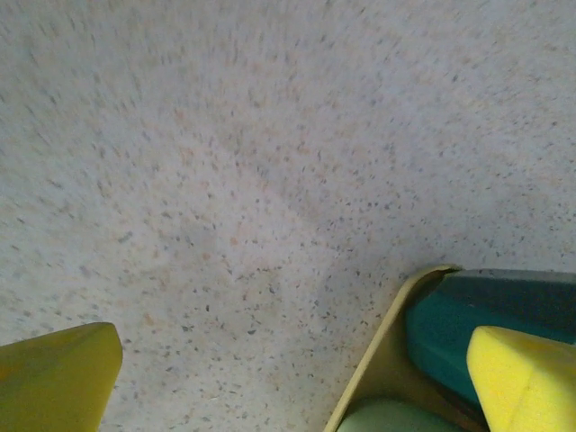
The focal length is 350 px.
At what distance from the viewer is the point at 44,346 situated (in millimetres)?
76

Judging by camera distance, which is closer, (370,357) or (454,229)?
(370,357)

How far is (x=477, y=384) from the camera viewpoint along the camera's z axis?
8.9cm

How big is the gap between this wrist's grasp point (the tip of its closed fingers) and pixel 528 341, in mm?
56

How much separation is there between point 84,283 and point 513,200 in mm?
285

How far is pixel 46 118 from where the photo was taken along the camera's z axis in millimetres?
179

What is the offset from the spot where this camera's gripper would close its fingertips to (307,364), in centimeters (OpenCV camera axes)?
(1.0, 5.4, 11.3)

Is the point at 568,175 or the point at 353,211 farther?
the point at 568,175

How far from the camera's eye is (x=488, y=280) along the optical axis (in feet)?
0.557

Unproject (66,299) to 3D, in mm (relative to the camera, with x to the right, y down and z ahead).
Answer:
(-112, 42, 175)

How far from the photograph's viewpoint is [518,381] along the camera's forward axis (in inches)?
2.91

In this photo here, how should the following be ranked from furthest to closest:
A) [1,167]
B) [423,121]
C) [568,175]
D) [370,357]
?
[568,175]
[423,121]
[370,357]
[1,167]

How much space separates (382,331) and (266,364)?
7.1cm

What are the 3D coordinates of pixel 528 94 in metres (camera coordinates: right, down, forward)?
(0.186, -0.093, 0.267)

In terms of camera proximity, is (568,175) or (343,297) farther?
(568,175)

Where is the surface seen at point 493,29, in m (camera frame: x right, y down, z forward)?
(0.156, -0.141, 0.263)

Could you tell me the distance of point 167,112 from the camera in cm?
19.5

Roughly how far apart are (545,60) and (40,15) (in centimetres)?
34.7

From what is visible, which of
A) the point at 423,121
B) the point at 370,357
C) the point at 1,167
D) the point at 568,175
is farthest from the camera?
the point at 568,175

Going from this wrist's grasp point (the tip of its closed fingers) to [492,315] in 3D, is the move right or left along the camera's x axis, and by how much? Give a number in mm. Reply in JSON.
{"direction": "right", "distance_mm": 87}

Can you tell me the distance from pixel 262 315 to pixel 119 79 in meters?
0.153

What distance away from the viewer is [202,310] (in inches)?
7.57

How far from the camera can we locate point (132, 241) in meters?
0.185

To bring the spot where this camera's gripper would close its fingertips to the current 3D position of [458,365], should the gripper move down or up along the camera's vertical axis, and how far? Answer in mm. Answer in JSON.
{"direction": "down", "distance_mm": 35}

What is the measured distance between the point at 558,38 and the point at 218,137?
28.7cm

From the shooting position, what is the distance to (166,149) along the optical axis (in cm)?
19.3

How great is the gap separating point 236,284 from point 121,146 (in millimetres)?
98
